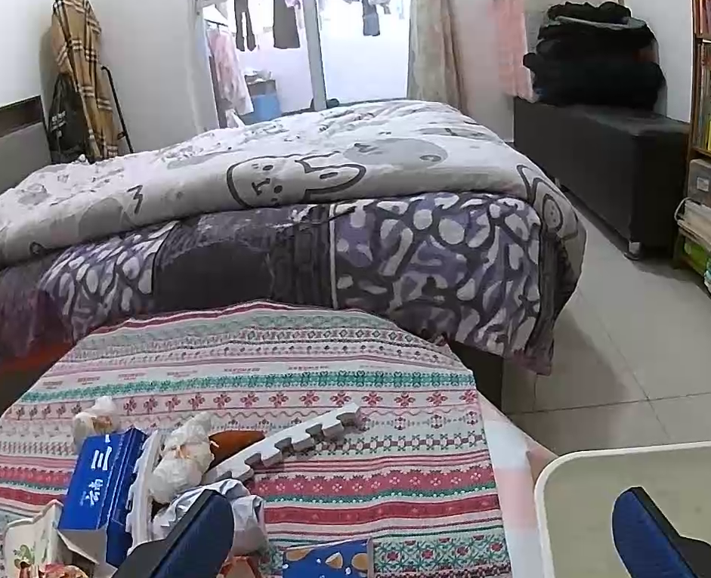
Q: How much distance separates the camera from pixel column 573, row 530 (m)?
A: 0.331 metres.
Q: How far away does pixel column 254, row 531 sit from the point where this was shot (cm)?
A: 26.5 centimetres.
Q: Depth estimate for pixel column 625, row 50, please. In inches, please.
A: 55.9 inches.
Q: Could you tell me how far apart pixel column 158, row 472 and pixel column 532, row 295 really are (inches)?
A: 18.4 inches.
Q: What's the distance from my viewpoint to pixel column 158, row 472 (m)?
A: 0.296 metres.
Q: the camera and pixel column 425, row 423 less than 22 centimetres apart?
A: No.
